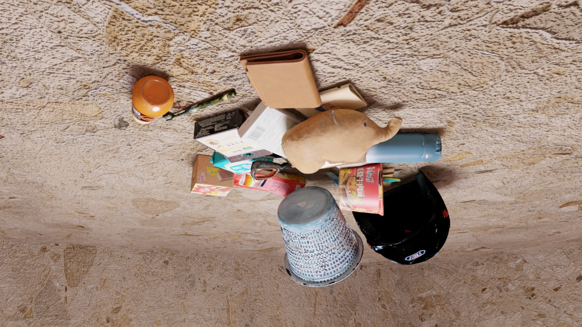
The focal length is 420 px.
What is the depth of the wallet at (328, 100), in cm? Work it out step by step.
Opposite edges: (296, 110), (360, 94)
Physical size ≈ 11.9 cm
Size in pixels = sqrt((360 - 296)^2 + (110 - 94)^2) = 66 px
Distance from the camera = focal length * physical size / size in pixels = 420 * 11.9 / 66 = 75.7 cm
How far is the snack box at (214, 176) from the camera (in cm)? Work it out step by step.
Opposite edges: (191, 175), (234, 175)
Physical size ≈ 10.8 cm
Size in pixels = 234 - 191 = 43 px
Distance from the camera = focal length * physical size / size in pixels = 420 * 10.8 / 43 = 105.5 cm
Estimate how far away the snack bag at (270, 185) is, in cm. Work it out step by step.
Opposite edges: (234, 177), (305, 186)
Physical size ≈ 19.7 cm
Size in pixels = sqrt((305 - 234)^2 + (186 - 177)^2) = 72 px
Distance from the camera = focal length * physical size / size in pixels = 420 * 19.7 / 72 = 114.9 cm
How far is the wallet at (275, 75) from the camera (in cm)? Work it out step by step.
Opposite edges: (240, 57), (321, 104)
Physical size ≈ 15.0 cm
Size in pixels = sqrt((321 - 240)^2 + (104 - 57)^2) = 94 px
Distance from the camera = focal length * physical size / size in pixels = 420 * 15.0 / 94 = 67.0 cm
